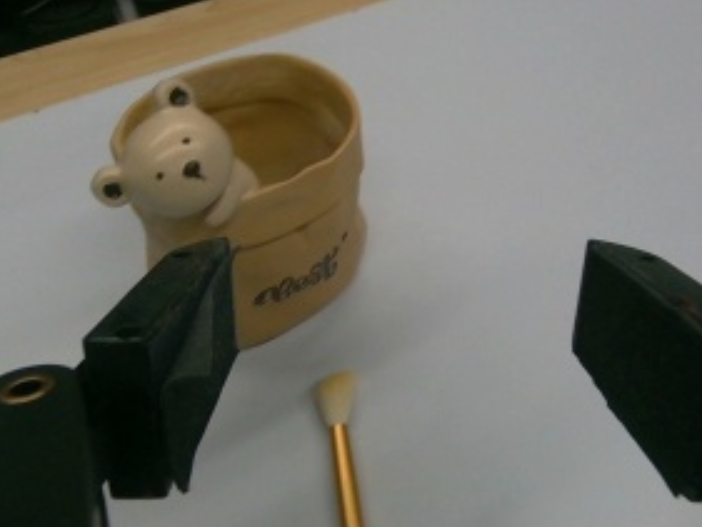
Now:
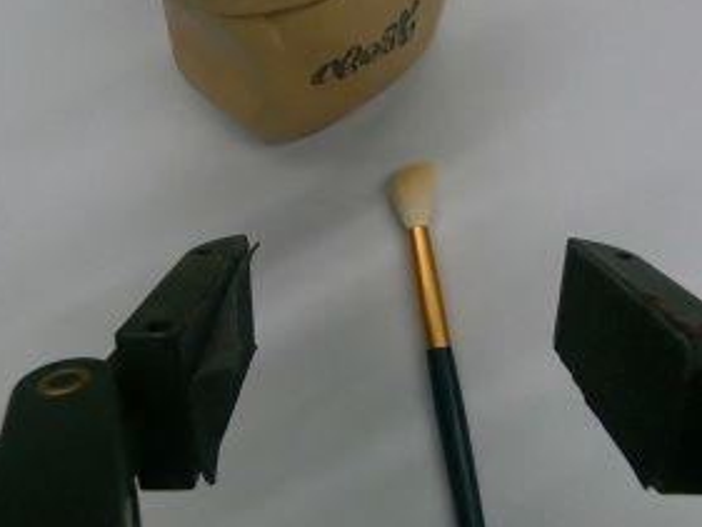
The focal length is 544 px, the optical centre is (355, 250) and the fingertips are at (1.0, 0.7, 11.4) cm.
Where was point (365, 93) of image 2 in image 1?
[297, 316]
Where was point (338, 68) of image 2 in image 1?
[275, 293]
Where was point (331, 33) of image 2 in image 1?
[269, 267]
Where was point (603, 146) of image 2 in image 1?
[493, 358]
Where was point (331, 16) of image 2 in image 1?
[269, 255]
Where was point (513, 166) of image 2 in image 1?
[419, 375]
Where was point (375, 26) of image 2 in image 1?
[304, 263]
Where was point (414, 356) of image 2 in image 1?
out of view
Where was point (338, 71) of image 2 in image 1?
[275, 295]
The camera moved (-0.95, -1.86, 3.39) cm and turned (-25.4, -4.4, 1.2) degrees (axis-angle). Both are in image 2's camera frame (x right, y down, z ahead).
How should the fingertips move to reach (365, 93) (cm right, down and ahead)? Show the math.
Same point in image 1: (297, 316)
Lens distortion: small
Without the rotation = (297, 316) rotated by (25.4, 4.4, -1.2) degrees = (337, 69)
Disparity in x = 337 - 365 = -28 px
Pixels from centre = 337 - 355 = -18 px
Depth = (focal length * move right - pixels from centre * move ahead) / disparity = (544 * (-0.95) - (-18) * 3.39) / (-28) = (-516.8 - (-61.02)) / (-28) = -455.78 / (-28) = 16.3 cm
Right of the camera = (x - centre x) * depth / focal length = (365 - 355) * 16.3 / 544 = 0.3 cm
Down from the camera = (y - centre y) * depth / focal length = (93 - 250) * 16.3 / 544 = -4.7 cm
From the fingertips = (right, down, depth) - fingertips = (0.3, -4.7, 16.3) - (1.0, 0.7, 11.4) = (-0.7, -5.4, 4.9) cm
Is that point where the fingertips would close? no
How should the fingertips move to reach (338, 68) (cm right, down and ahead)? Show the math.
Same point in image 1: (275, 293)
Lens distortion: small
Without the rotation = (275, 293) rotated by (25.4, 4.4, -1.2) degrees = (312, 44)
Disparity in x = 312 - 338 = -26 px
Pixels from centre = 312 - 355 = -43 px
Depth = (focal length * move right - pixels from centre * move ahead) / disparity = (544 * (-0.95) - (-43) * 3.39) / (-26) = (-516.8 - (-145.77)) / (-26) = -371.03 / (-26) = 14.3 cm
Right of the camera = (x - centre x) * depth / focal length = (338 - 355) * 14.3 / 544 = -0.4 cm
Down from the camera = (y - centre y) * depth / focal length = (68 - 250) * 14.3 / 544 = -4.8 cm
From the fingertips = (right, down, depth) - fingertips = (-0.4, -4.8, 14.3) - (1.0, 0.7, 11.4) = (-1.4, -5.5, 2.9) cm
Is that point where the fingertips would close? no
